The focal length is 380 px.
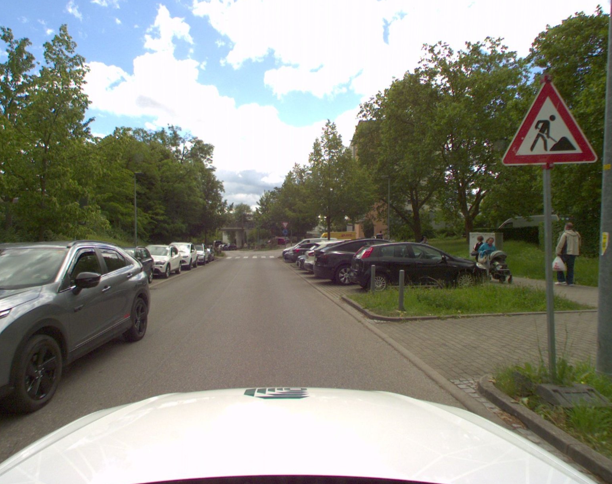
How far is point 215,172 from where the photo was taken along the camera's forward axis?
48897 millimetres

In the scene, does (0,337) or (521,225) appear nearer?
(0,337)

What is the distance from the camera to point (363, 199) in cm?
2435

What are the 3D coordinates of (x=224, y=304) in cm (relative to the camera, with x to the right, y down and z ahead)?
(-215, 161, 981)

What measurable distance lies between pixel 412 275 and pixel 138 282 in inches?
311

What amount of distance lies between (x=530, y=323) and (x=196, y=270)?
65.6 ft

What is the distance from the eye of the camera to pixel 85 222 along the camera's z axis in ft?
30.8

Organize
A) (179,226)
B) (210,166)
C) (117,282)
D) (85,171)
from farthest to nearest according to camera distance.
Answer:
(210,166) > (179,226) > (85,171) > (117,282)

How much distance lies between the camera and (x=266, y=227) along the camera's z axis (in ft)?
243

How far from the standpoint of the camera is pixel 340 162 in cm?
2488

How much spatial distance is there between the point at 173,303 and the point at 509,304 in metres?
7.93

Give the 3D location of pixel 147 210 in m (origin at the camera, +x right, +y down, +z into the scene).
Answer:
(-14.81, -2.84, 34.39)

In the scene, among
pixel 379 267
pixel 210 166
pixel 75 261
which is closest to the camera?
pixel 75 261

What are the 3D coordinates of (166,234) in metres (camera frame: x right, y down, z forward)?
(-12.73, -0.64, 33.70)

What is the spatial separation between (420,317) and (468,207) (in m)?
36.7

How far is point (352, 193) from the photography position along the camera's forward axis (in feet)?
76.9

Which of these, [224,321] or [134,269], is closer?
[134,269]

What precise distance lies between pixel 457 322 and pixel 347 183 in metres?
18.5

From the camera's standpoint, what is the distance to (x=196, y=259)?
25358 millimetres

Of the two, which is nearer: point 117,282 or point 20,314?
point 20,314

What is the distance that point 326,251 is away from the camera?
13.7 m

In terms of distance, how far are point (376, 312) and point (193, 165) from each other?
102 ft

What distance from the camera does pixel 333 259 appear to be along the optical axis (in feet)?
44.6
